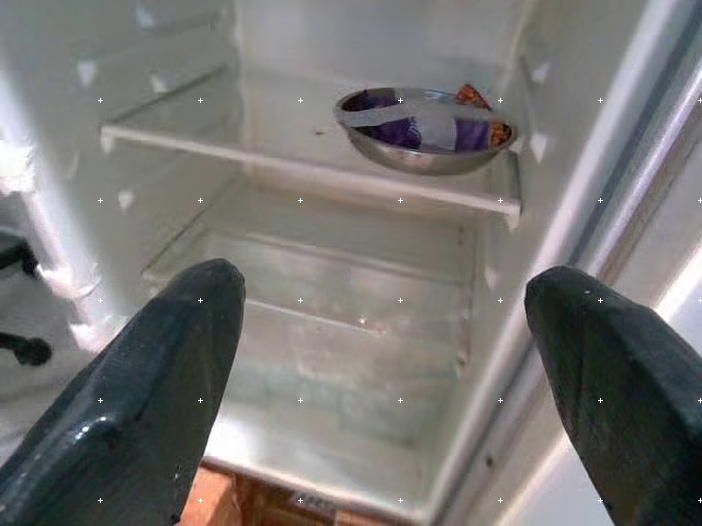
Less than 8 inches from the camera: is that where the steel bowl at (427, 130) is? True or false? False.
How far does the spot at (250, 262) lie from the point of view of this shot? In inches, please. 24.4 inches.
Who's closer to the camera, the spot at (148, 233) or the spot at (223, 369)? The spot at (223, 369).
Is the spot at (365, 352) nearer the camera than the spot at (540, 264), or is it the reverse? The spot at (540, 264).
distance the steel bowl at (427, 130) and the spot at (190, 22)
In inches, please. 11.9 inches.
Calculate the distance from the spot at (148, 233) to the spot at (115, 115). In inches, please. 5.4 inches.
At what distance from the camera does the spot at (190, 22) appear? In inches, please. 18.9 inches.
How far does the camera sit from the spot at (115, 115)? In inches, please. 16.2 inches.
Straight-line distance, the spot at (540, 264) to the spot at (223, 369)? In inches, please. 9.8 inches.
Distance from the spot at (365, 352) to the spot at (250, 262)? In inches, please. 8.8 inches.
